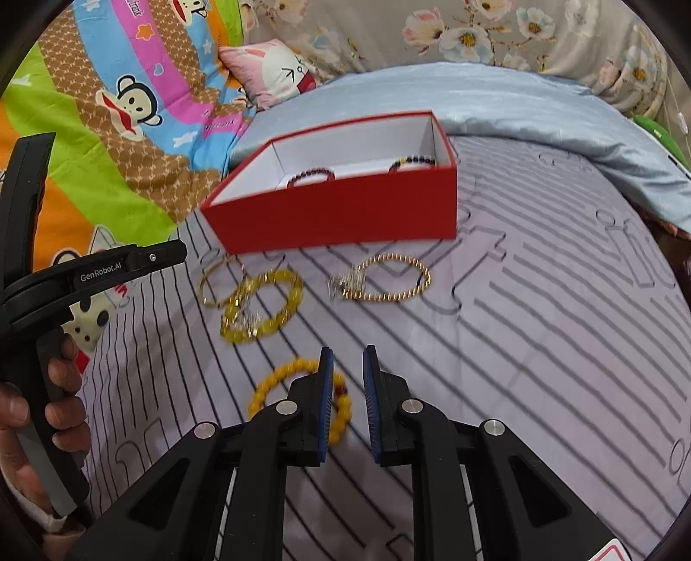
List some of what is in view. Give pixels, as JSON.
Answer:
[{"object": "amber bead bracelet", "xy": [274, 380]}]

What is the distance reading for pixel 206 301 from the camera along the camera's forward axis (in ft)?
0.766

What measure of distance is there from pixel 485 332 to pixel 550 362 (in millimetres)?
48

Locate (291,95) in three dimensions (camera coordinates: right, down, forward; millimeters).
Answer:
(-213, -749, 810)

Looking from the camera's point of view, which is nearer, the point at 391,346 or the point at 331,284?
the point at 391,346

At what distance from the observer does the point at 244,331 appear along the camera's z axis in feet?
0.647

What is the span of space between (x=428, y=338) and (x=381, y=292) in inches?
1.94

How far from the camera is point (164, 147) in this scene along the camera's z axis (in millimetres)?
430

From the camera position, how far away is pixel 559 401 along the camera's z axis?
106mm

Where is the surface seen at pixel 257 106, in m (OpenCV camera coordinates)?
(-0.327, -0.673, 0.772)

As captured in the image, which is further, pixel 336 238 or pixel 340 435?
pixel 336 238

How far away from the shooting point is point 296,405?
0.077 metres

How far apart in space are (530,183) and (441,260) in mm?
170

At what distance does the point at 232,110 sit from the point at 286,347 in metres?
0.770

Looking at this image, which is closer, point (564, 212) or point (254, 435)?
point (254, 435)

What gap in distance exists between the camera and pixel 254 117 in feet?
2.311

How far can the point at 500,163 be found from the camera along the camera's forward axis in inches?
10.59

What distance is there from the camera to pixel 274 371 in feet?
0.557
